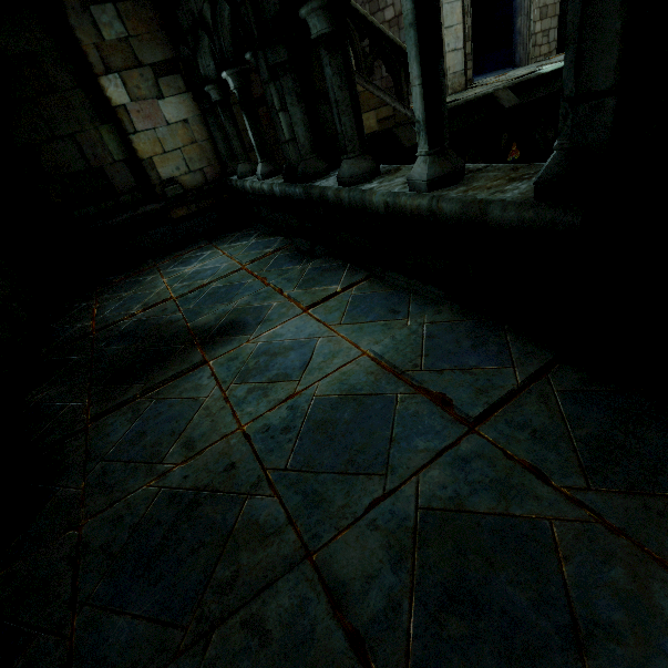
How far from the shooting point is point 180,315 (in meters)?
4.01

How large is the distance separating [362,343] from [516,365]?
1.04 metres

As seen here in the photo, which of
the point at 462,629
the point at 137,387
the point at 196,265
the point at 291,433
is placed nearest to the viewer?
the point at 462,629

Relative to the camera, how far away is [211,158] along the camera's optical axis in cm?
631

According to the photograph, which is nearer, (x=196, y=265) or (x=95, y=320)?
(x=95, y=320)

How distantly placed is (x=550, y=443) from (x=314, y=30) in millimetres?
3164

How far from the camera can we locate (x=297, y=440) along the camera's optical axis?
2.04m

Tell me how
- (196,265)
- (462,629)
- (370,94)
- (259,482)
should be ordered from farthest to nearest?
(370,94)
(196,265)
(259,482)
(462,629)

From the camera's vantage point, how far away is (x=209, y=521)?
1.75 metres

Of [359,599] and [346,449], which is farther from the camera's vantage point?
[346,449]

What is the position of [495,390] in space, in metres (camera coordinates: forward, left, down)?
(1.93, -0.88, 0.31)

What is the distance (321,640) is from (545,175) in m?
2.16

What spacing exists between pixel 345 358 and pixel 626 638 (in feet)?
6.10

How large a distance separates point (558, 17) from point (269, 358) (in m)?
17.3

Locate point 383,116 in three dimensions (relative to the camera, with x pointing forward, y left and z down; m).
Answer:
(7.67, -1.07, -4.66)

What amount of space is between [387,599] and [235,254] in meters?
4.82

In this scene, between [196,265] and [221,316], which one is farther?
[196,265]

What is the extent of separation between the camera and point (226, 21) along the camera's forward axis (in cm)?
392

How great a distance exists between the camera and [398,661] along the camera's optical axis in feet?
3.78

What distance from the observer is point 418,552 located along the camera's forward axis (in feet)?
4.60

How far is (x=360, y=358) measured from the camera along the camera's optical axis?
2.52 metres

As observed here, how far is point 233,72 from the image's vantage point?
4242 mm

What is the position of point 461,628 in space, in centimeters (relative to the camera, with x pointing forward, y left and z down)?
(118, -43, 99)
